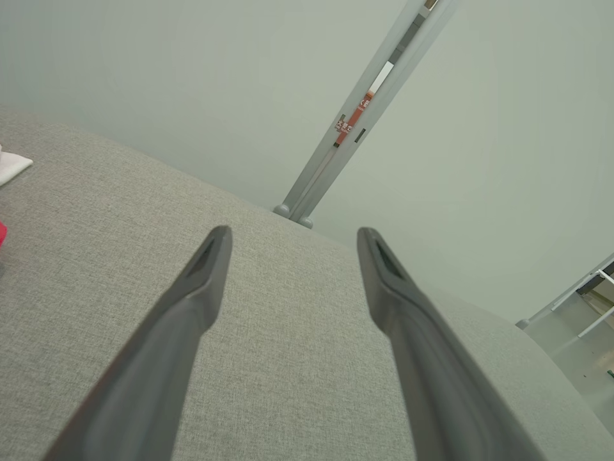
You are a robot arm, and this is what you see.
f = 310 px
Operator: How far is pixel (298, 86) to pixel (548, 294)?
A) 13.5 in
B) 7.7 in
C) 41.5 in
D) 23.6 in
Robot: C
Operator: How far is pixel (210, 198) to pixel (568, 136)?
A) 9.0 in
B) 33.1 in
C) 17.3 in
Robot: B
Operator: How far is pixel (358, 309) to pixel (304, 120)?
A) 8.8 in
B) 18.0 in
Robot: B
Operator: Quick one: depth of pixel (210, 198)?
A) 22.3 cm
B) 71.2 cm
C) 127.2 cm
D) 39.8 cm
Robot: D
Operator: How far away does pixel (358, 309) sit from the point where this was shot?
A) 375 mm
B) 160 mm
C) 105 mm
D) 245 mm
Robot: A
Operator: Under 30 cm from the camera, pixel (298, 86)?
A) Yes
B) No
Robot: B
